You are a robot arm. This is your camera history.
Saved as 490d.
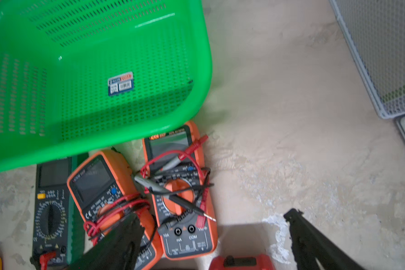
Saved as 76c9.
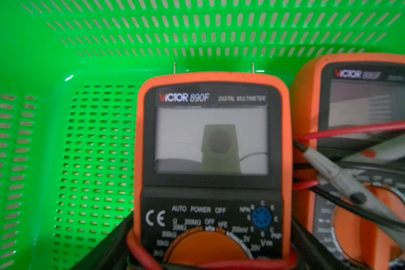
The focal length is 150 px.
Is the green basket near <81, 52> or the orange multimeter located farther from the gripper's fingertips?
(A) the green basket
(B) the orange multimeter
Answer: A
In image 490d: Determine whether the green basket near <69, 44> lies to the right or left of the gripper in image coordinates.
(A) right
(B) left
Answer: B
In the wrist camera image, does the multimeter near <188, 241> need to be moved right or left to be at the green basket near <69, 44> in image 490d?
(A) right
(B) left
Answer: B
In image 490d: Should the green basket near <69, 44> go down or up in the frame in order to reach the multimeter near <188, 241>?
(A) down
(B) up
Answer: A
